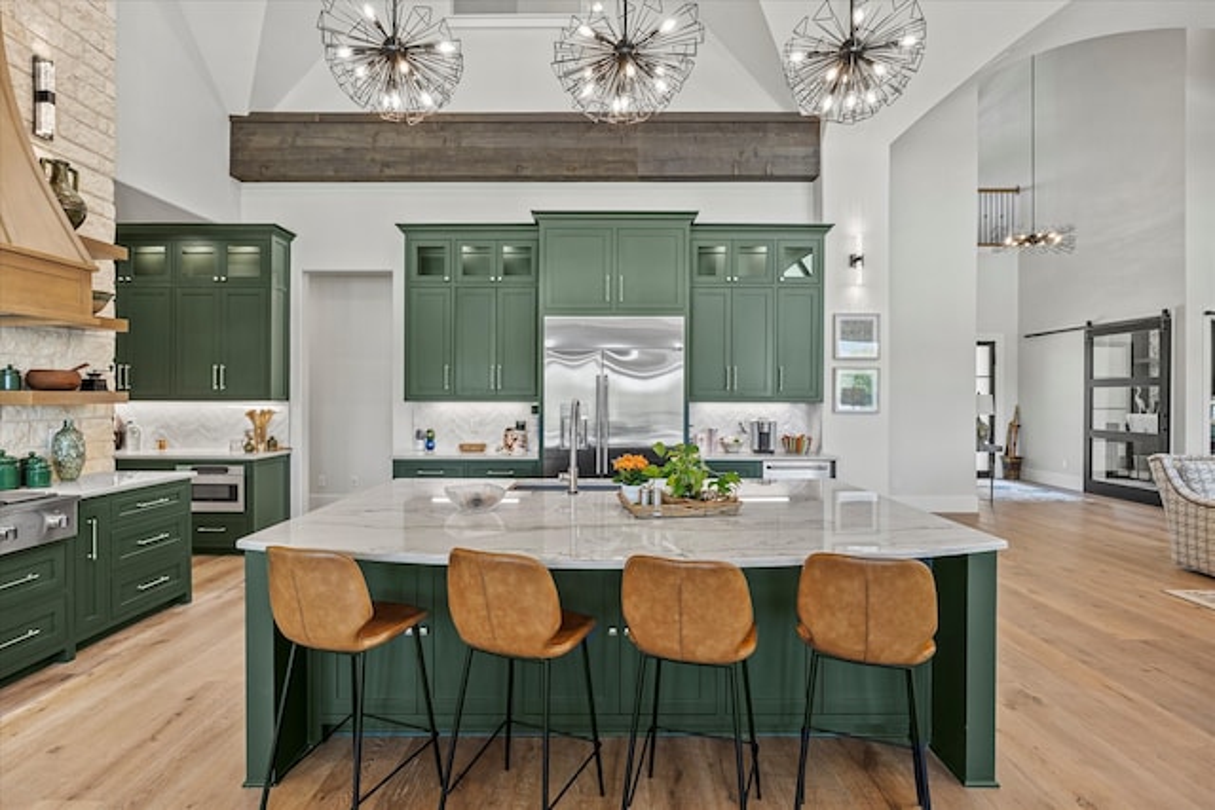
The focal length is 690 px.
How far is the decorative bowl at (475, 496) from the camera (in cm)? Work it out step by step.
Edges: (445, 494), (506, 492)
Physical size ≈ 26.2 cm
Size in the image = sqrt((506 - 445)^2 + (494 - 492)^2) = 61 px
Depth = focal length * physical size / size in the image = 690 * 26.2 / 61 = 296.4 cm
